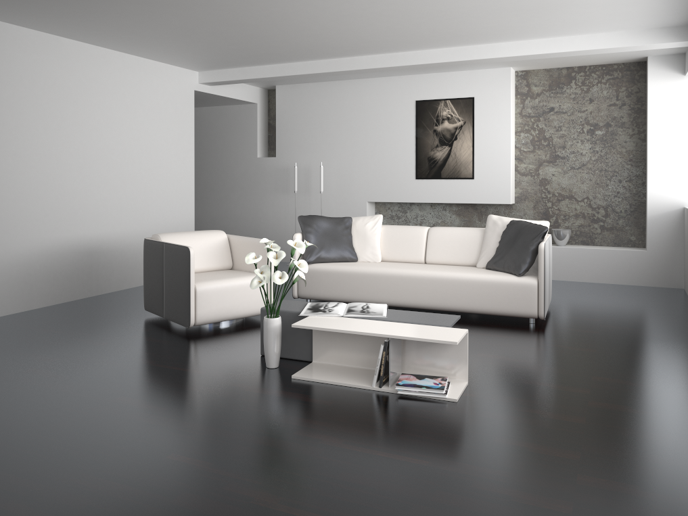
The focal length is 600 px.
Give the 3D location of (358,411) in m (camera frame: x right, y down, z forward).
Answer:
(0.07, 0.76, 3.09)

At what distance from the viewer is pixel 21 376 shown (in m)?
3.62

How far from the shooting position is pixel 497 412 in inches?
121

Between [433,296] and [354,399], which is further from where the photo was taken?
[433,296]

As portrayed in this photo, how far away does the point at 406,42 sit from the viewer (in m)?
5.59

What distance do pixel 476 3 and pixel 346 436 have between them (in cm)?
328

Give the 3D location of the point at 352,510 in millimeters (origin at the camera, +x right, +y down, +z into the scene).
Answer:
(28, 875, 2201)

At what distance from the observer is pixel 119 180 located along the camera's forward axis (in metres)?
6.18

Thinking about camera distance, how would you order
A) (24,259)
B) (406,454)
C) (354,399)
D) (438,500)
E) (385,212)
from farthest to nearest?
(385,212), (24,259), (354,399), (406,454), (438,500)

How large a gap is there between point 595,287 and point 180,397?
190 inches

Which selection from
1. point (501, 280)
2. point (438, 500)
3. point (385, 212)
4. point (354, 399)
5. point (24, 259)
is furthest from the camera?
point (385, 212)

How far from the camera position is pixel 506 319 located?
5037 mm

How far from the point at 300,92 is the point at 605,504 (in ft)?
22.3

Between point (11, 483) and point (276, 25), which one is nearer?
point (11, 483)

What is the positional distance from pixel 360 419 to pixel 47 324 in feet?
10.1

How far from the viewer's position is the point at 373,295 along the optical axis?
5293 mm

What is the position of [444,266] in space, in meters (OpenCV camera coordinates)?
(0.92, 0.07, 5.49)

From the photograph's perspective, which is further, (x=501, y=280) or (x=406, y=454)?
(x=501, y=280)

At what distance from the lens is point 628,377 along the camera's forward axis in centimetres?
361

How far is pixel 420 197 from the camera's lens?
24.7 feet

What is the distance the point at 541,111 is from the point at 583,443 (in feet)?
17.0

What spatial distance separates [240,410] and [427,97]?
5.30m

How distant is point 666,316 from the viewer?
514 centimetres
